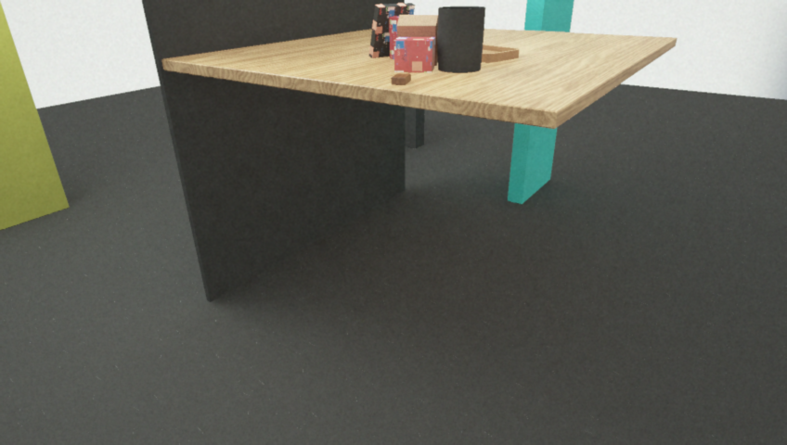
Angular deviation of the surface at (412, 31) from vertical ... 25 degrees
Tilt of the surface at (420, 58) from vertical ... 0 degrees
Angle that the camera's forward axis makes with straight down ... 64 degrees
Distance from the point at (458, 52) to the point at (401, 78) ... 18.7 cm
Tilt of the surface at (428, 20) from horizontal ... 26 degrees
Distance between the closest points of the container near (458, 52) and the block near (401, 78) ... 13.2 cm
